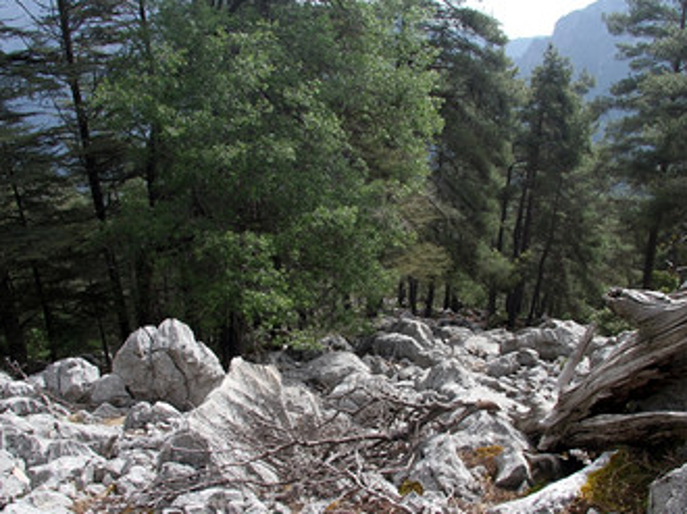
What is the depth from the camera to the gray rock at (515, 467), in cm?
442.6
